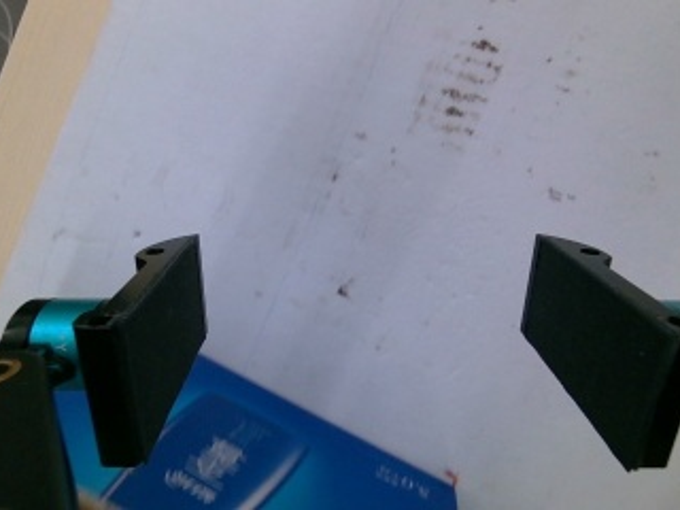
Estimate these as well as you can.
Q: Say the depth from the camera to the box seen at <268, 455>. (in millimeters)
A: 226
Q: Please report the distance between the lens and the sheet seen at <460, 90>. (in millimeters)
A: 296
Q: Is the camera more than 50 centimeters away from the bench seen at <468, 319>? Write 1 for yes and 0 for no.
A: 0
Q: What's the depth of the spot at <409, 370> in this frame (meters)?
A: 0.299
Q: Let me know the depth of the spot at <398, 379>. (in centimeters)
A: 30.0
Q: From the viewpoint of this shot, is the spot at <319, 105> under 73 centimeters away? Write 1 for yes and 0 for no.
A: 1
